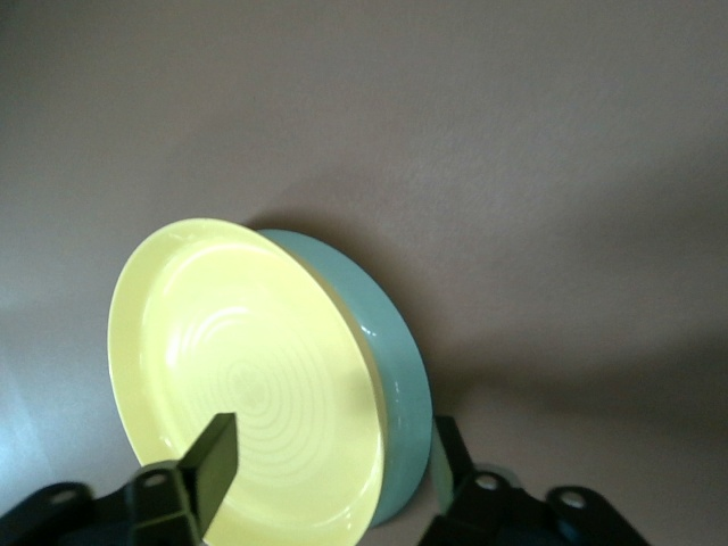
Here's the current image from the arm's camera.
Operator: gripper-frame offset to the yellow plate at pixel (223, 327)? Give it in cm. A rough figure will do. Just the number. Use signs: + is right and down and forward.
Robot: (-7, -2, +9)
